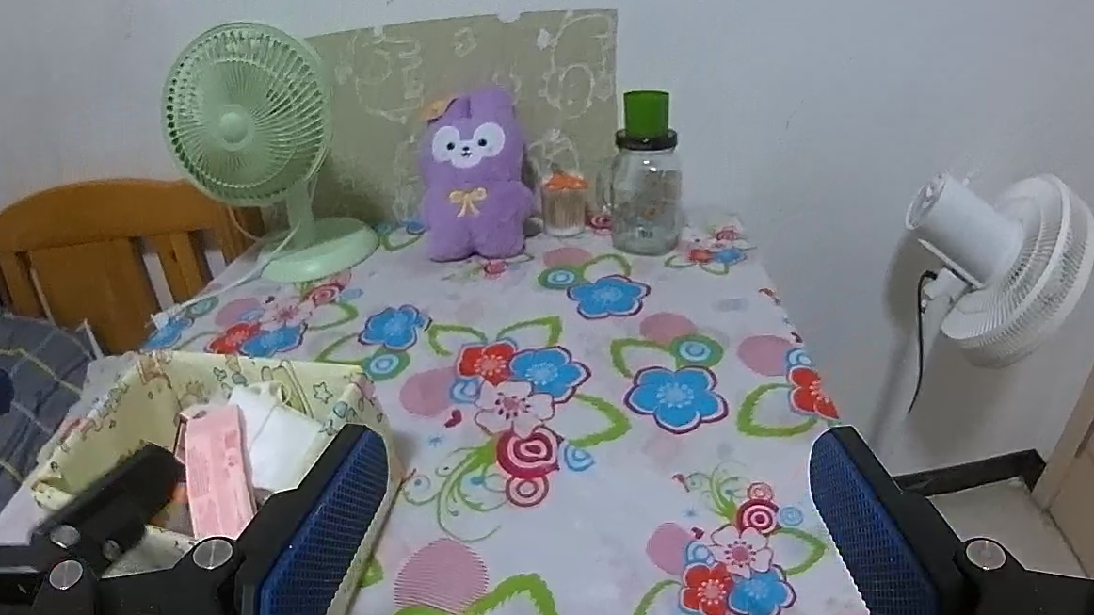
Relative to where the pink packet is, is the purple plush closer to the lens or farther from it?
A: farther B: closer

A

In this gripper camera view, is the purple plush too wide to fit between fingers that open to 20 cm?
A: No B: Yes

A

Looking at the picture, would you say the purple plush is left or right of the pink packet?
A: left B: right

B

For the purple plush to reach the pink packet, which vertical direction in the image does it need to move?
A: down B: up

A

